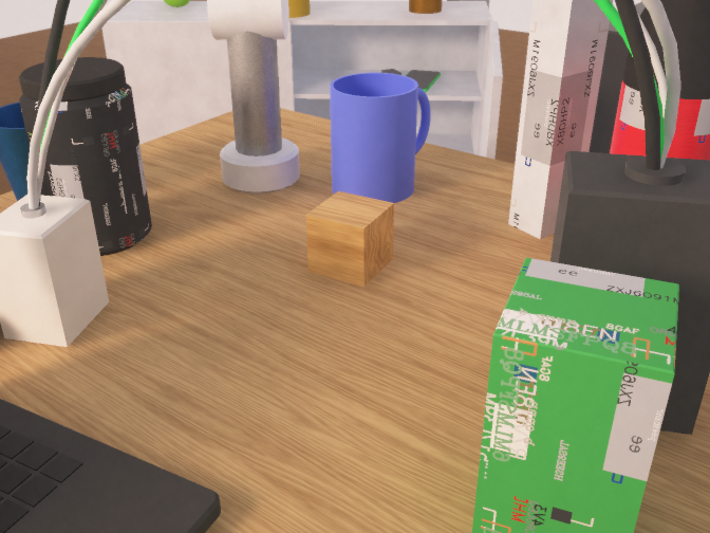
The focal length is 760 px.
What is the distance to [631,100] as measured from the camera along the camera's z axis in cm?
54.7

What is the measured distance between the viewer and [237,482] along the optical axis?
416mm

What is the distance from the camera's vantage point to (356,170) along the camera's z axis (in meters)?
0.715

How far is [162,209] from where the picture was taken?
723mm

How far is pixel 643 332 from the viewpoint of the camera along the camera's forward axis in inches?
12.34

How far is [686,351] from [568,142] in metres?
0.260

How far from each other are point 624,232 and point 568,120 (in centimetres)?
25.0

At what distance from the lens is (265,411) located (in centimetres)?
46.7

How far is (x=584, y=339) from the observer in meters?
0.309

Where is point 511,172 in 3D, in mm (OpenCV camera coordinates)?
(164, -98, 799)

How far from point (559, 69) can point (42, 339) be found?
0.437 metres

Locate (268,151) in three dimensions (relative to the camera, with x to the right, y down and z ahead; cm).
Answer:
(-8.6, -11.4, 75.0)

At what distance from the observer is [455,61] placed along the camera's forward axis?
179.2 centimetres

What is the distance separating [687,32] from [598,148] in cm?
108.0

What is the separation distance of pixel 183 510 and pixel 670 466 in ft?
0.879

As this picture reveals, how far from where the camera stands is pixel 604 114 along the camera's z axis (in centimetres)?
151.1

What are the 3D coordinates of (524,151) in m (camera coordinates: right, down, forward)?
(0.144, -0.098, 0.650)
